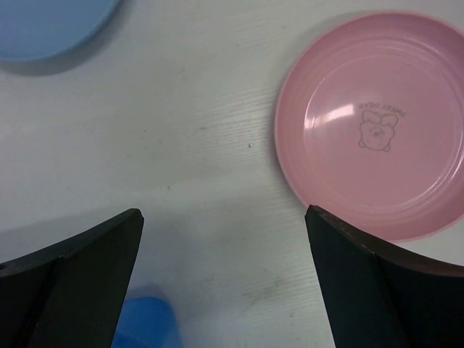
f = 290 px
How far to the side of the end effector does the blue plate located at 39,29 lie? I'd say 176 mm to the left.
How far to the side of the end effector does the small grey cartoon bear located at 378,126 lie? I'd say 140 mm to the right.
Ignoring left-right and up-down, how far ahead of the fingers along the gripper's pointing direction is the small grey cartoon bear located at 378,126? Close to 124 mm.
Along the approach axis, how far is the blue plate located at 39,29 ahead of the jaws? 197 mm forward.
